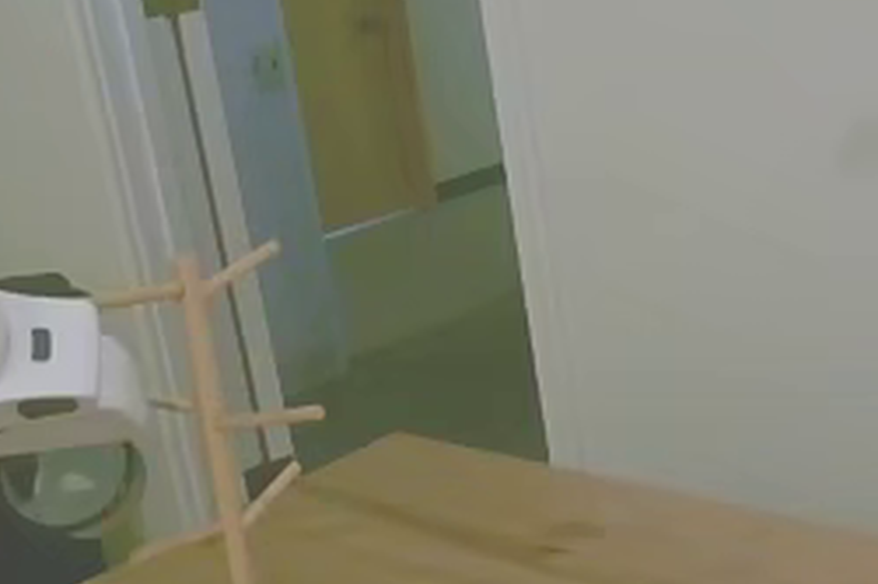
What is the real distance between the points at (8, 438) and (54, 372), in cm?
8.5
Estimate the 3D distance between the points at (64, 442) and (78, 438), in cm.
0.9
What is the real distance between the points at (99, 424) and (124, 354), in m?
0.046
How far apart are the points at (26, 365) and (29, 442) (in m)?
0.089
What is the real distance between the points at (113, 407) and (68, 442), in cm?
6.4
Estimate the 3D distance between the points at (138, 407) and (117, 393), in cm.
2.9
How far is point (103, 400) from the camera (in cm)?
80.1
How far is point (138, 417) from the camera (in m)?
0.836
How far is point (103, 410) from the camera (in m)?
0.806
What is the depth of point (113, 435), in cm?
85.1
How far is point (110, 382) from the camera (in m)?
0.810
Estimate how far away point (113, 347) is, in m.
0.824
